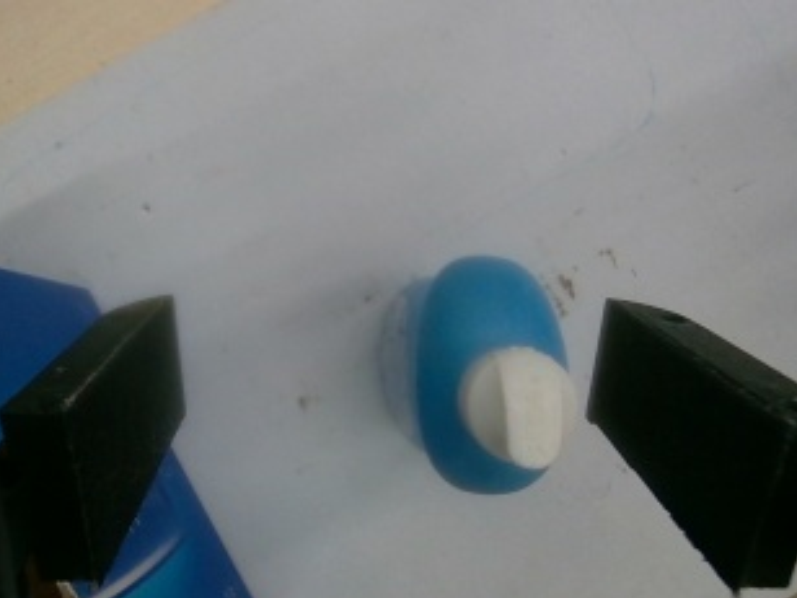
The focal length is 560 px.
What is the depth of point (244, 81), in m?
0.355
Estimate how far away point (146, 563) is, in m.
0.245
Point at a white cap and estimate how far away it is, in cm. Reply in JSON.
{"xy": [516, 384], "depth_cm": 15.6}
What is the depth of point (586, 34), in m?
0.357
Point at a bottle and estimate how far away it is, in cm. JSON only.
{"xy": [474, 355], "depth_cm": 17.4}
